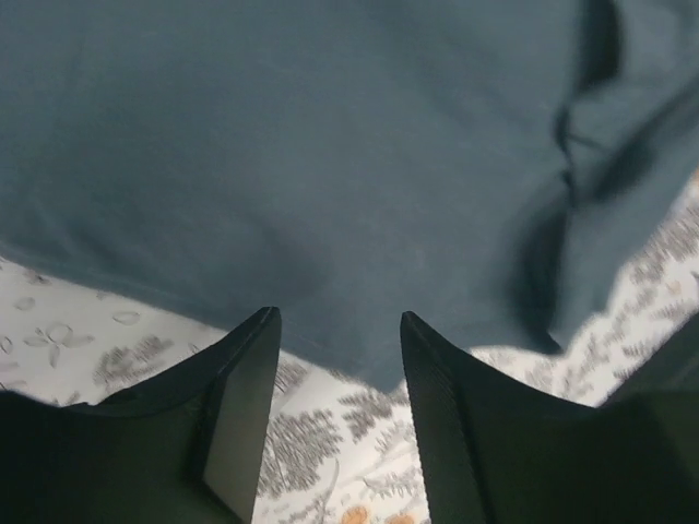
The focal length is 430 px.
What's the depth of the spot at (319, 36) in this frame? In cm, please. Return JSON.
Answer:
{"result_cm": 15.6}
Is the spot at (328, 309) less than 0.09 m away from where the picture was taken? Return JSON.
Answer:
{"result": false}
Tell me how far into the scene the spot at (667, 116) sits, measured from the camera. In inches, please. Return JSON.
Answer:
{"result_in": 9.2}
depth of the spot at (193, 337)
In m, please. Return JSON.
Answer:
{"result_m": 0.182}
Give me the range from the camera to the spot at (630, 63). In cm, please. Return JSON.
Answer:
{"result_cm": 21.1}
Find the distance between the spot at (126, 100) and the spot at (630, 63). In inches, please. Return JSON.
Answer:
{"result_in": 9.1}
